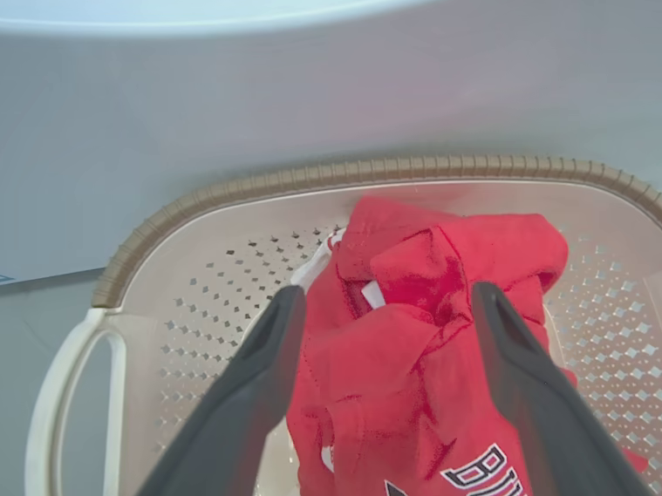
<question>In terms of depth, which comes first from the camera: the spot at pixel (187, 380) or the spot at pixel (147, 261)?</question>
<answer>Looks like the spot at pixel (147, 261).</answer>
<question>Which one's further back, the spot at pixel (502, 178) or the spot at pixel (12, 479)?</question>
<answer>My answer is the spot at pixel (12, 479).</answer>
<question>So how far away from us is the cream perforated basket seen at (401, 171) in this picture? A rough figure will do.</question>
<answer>Somewhere near 199 mm.</answer>
